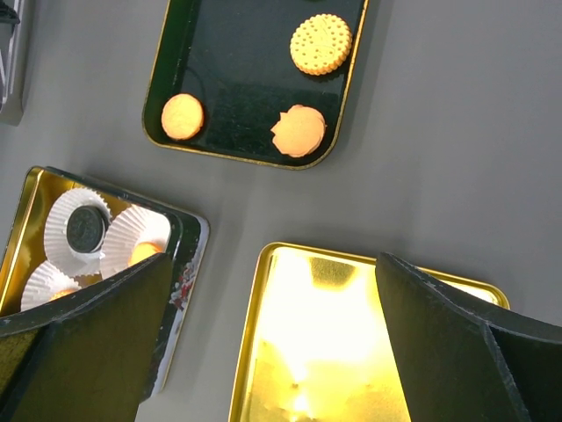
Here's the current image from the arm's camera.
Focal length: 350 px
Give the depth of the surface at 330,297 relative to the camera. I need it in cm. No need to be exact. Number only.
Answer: 27
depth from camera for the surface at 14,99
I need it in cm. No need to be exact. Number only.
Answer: 41
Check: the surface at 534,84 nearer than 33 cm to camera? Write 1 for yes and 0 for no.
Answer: 1
